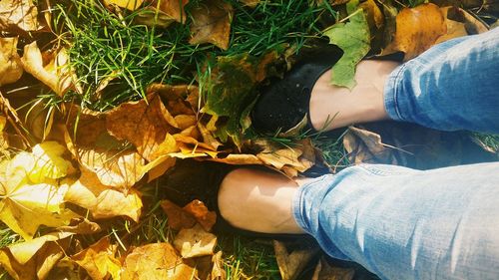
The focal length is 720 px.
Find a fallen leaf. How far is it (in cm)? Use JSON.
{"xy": [102, 149], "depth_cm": 107.1}
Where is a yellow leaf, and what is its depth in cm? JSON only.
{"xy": [103, 198], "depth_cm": 105.1}
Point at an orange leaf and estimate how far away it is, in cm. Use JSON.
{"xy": [416, 30], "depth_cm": 110.3}
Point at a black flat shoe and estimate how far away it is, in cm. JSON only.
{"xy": [205, 191], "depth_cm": 111.5}
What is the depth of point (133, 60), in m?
1.073
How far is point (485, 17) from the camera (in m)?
1.160
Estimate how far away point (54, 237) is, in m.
1.064
